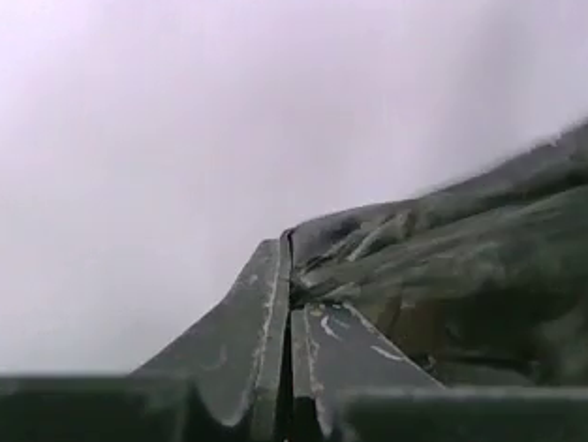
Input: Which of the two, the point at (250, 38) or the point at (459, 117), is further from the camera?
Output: The point at (459, 117) is deeper.
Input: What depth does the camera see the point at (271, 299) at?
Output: It's roughly 10.7 centimetres from the lens.
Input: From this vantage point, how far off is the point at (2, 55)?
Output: It's roughly 47.8 centimetres from the lens.
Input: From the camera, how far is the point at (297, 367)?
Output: The depth is 8.4 centimetres.
